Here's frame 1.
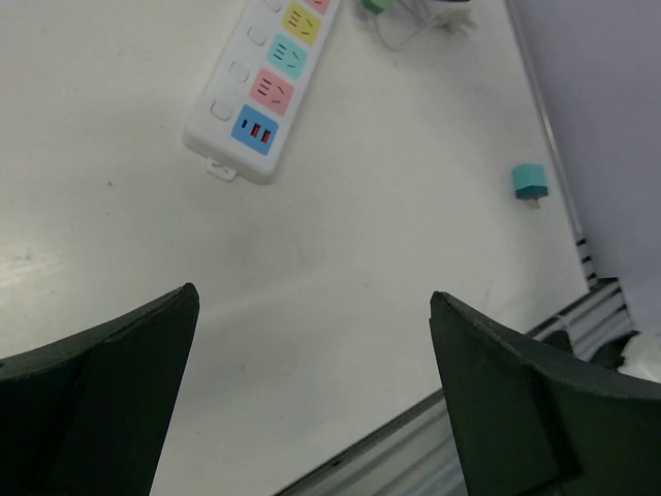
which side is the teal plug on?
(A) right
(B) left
A
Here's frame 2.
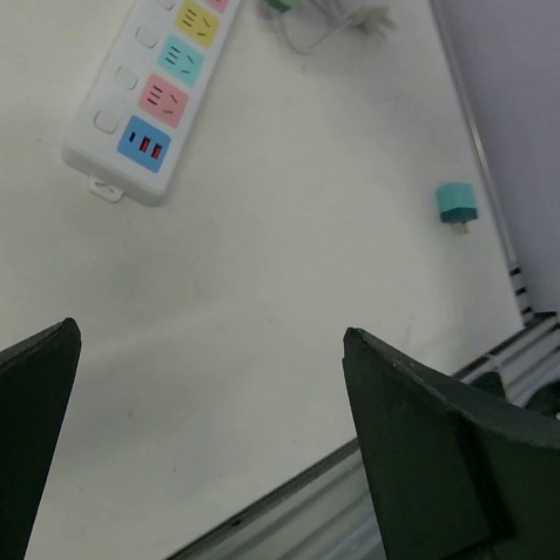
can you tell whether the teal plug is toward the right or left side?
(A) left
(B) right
B
